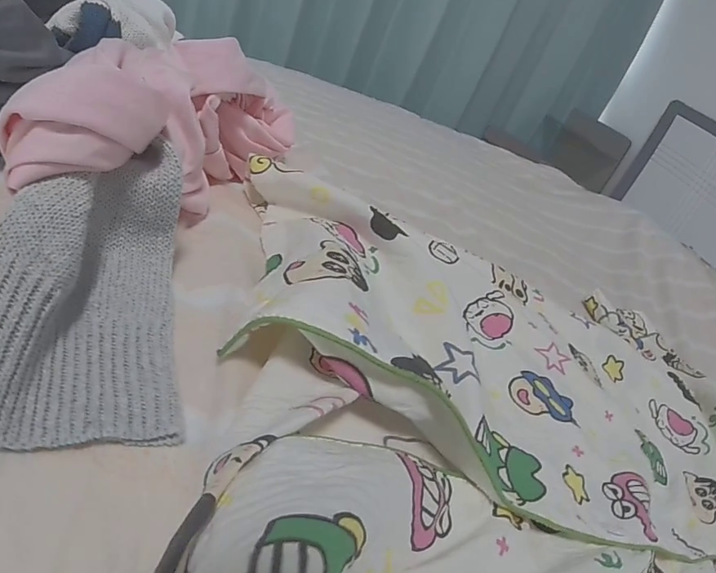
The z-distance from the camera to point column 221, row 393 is 6 inches.
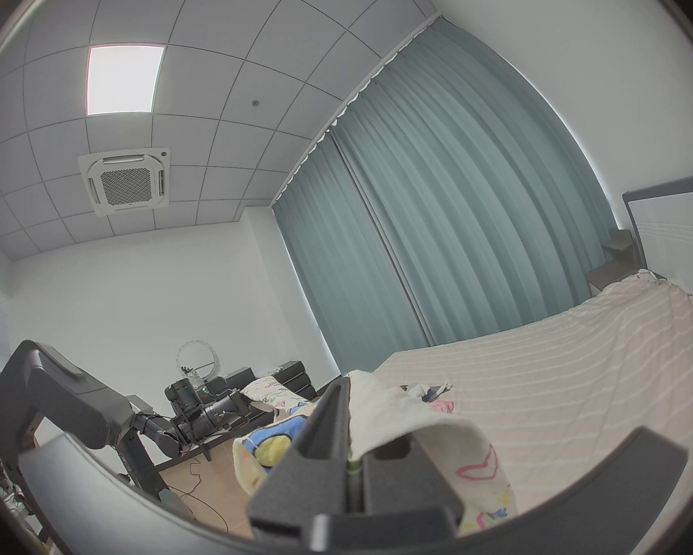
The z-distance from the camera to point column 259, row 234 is 114 inches.
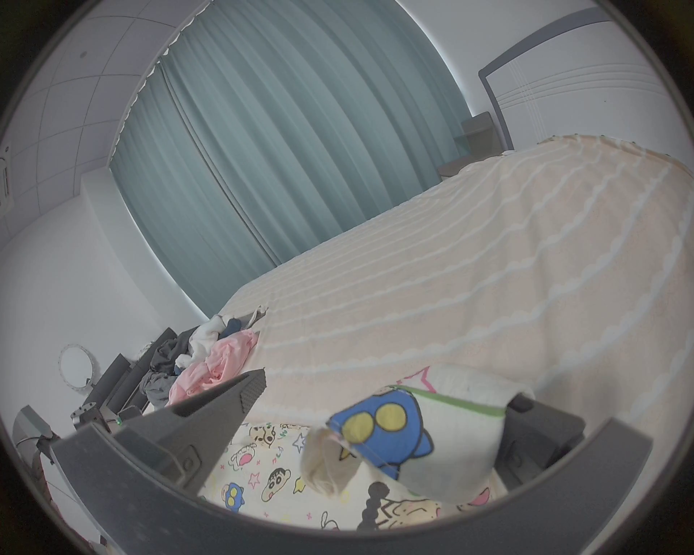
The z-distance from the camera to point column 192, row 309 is 80 inches.
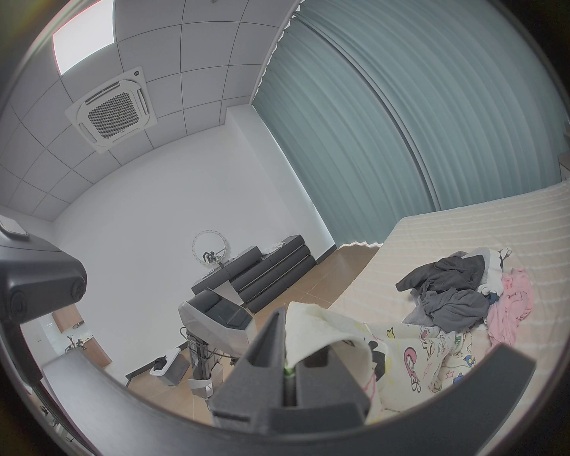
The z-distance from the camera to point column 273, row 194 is 90 inches.
